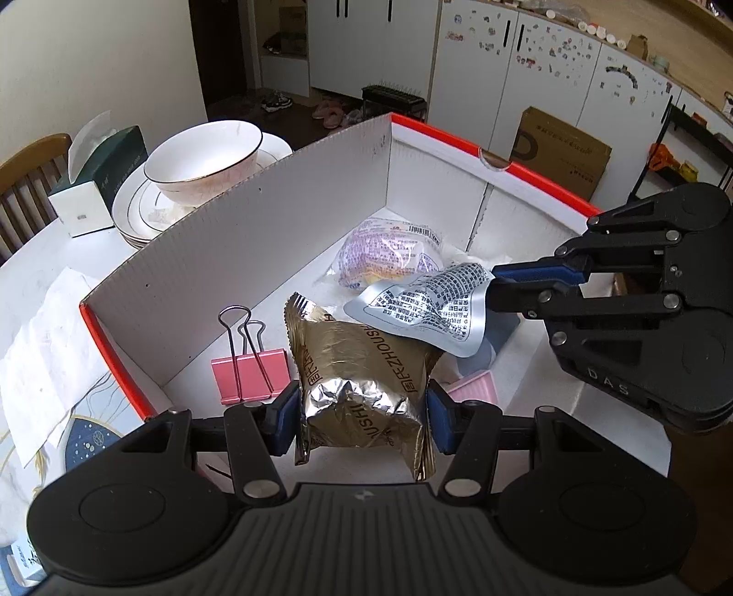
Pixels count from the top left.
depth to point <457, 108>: 1.610 m
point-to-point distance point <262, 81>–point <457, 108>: 1.851 m
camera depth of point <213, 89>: 2.268 m
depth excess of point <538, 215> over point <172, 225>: 0.067 m
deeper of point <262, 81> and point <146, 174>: point <262, 81>
